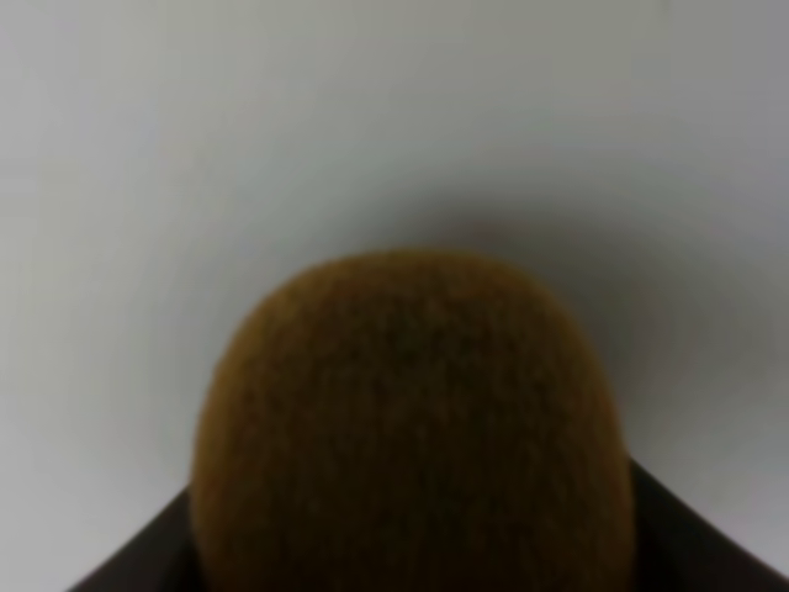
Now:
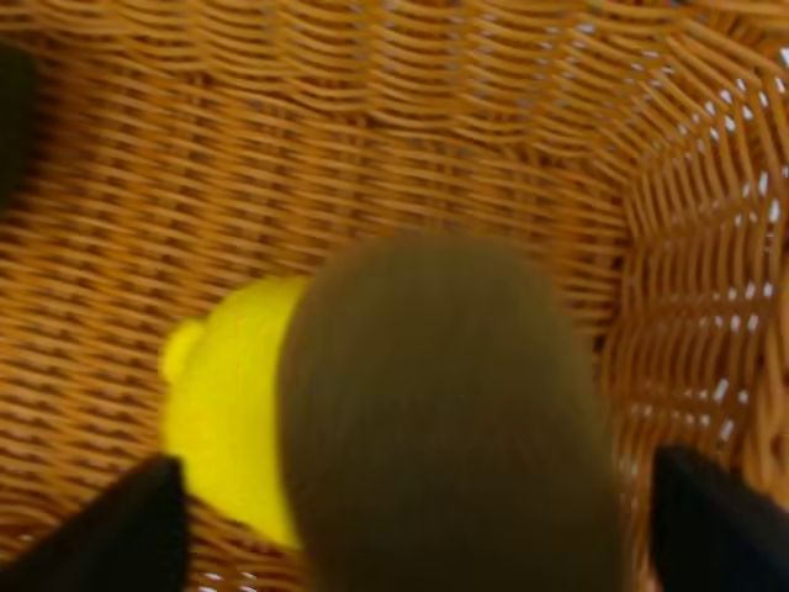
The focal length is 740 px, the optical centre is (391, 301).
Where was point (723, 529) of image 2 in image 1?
on the gripper
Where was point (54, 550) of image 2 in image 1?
on the gripper
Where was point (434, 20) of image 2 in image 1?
out of view
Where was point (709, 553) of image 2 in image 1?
on the gripper
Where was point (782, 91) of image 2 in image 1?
out of view
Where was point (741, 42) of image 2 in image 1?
out of view
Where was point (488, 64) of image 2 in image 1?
out of view
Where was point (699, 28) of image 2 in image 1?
out of view
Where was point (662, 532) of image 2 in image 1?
on the gripper
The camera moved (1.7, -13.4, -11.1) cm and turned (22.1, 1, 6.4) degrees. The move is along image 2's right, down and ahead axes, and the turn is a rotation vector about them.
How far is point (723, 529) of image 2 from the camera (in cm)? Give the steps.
Match in image 1: it moves with the camera, so can't triangulate
Depth: about 9.5 cm
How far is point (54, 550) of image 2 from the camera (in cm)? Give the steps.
Match in image 1: it moves with the camera, so can't triangulate
Depth: about 8.9 cm
